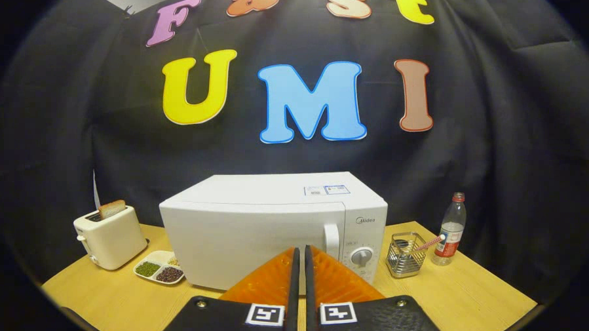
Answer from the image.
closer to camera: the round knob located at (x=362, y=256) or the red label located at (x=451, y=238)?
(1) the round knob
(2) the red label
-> 1
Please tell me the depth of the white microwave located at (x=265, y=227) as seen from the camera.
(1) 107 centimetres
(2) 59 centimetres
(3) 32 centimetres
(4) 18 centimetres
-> 3
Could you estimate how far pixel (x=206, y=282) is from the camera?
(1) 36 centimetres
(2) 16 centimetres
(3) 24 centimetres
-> 1
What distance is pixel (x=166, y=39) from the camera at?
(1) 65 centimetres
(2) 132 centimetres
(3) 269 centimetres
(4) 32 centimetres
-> 1
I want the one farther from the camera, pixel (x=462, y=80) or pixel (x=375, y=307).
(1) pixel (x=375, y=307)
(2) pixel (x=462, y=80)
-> 2
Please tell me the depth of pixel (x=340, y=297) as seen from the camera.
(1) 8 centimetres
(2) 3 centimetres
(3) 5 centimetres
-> 1
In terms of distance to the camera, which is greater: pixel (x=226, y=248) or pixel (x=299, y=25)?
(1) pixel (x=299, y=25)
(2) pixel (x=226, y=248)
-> 1
